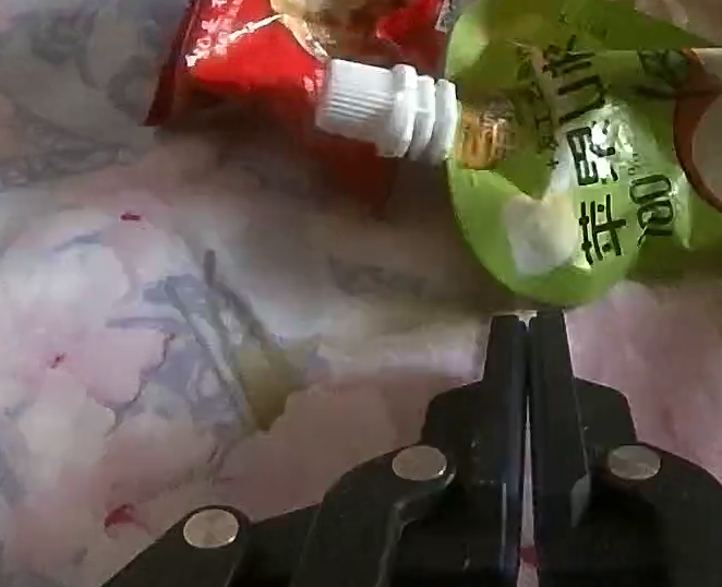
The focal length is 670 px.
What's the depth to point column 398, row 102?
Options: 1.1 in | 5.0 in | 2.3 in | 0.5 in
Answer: 5.0 in
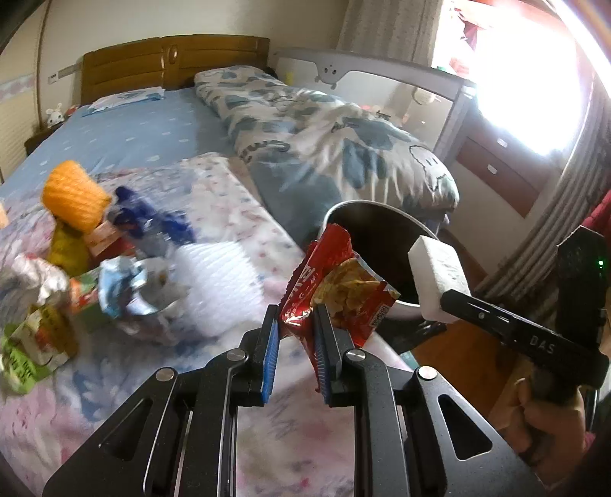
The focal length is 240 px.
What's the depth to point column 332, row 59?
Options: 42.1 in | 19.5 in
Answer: 42.1 in
